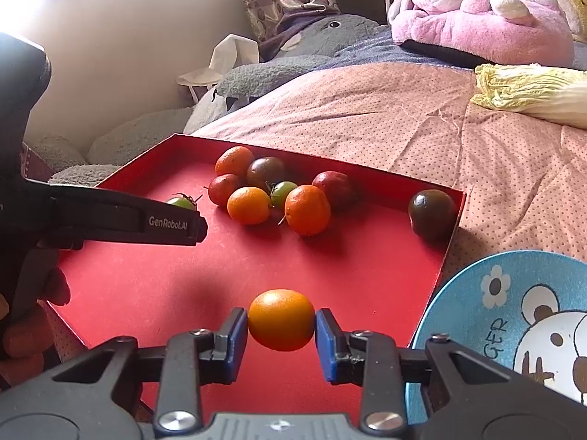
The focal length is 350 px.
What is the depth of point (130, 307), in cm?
24.9
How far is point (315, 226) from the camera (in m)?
0.26
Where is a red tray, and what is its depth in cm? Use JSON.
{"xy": [369, 269], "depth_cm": 24.1}
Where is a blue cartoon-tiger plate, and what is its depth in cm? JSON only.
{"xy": [548, 316], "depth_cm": 18.0}
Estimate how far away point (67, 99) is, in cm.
97.8
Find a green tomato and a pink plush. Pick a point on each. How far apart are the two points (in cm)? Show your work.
Green tomato: pixel (281, 191), depth ≈ 29.0 cm
Pink plush: pixel (450, 8), depth ≈ 48.7 cm
Gap across the image ≈ 49.0 cm
Depth gap = 48.7 - 29.0 = 19.7 cm
Distance = √(gap across the image² + depth gap²) = √(49.0² + 19.7²) = 52.8 cm
